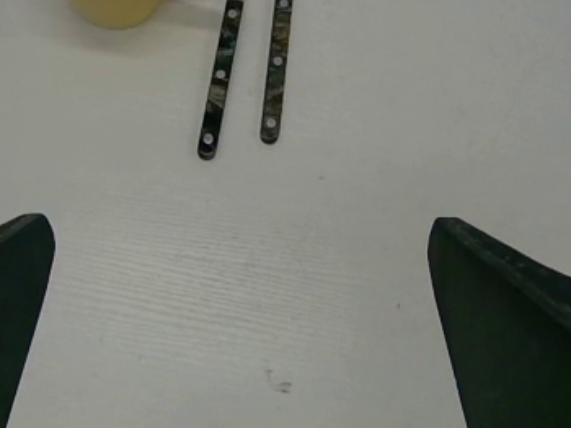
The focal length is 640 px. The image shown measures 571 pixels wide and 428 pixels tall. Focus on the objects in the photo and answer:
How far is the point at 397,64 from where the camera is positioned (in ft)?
1.439

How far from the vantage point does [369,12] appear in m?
0.447

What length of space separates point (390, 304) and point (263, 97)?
0.156 meters

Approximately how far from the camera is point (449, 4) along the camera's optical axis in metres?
0.455

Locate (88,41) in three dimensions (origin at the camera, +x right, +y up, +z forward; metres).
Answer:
(-0.133, 0.117, 0.419)

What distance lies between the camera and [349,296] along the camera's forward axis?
39.6 centimetres

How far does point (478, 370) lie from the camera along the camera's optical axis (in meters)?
0.121

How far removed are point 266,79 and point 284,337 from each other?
166mm

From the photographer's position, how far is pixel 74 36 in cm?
41.9

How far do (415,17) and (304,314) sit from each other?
0.225 metres

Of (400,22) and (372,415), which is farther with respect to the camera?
(400,22)

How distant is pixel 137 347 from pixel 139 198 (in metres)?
0.089

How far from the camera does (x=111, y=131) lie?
1.331 feet

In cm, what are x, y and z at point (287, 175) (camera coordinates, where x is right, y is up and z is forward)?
(0.1, 2.5, 41.1)

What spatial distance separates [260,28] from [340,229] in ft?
0.493

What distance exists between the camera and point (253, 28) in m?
0.434

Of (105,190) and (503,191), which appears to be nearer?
(105,190)

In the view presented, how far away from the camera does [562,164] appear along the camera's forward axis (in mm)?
432

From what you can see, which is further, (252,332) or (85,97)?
(85,97)

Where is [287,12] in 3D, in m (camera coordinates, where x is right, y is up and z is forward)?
(0.002, 0.140, 0.434)

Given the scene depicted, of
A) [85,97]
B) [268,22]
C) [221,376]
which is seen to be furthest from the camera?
[268,22]

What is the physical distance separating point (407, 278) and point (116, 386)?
184 mm

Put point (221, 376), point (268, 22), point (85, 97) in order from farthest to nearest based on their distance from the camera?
1. point (268, 22)
2. point (85, 97)
3. point (221, 376)
